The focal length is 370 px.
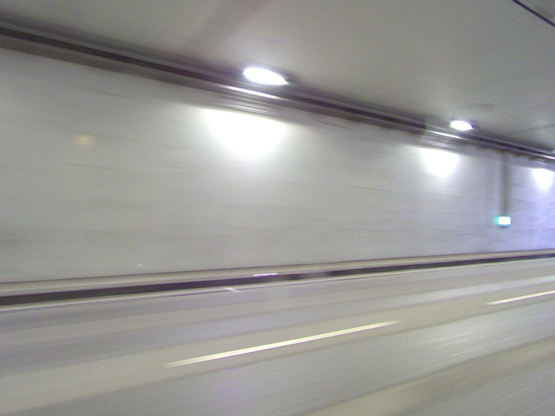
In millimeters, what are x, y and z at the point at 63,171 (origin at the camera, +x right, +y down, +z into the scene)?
(-4383, -731, 7292)

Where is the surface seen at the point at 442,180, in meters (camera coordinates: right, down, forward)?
(6.29, -1.03, 14.95)

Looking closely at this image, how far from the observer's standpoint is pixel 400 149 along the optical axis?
44.6ft

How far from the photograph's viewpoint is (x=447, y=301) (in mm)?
7060

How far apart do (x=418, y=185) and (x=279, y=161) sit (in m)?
6.27

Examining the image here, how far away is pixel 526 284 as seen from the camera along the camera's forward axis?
9.12 meters

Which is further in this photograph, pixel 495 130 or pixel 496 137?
pixel 496 137

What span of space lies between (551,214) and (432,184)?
10.2 m

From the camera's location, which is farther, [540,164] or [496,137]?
[540,164]

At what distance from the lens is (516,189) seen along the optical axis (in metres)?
18.4

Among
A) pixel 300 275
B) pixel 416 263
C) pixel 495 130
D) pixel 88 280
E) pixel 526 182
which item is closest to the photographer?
pixel 88 280

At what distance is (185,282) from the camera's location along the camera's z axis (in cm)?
796

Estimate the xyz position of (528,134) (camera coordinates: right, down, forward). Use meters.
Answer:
(10.56, -2.97, 16.77)

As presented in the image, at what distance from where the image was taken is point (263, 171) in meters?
10.1

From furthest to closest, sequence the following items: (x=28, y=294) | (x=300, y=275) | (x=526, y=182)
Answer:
(x=526, y=182) > (x=300, y=275) > (x=28, y=294)

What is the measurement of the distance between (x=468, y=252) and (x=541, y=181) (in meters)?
7.74

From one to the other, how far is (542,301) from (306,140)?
259 inches

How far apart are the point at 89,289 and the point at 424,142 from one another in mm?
12343

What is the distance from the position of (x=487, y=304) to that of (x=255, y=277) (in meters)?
4.72

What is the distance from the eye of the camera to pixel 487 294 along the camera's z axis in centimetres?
785

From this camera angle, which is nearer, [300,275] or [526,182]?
[300,275]

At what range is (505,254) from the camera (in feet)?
49.1

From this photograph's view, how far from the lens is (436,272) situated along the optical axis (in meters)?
11.0
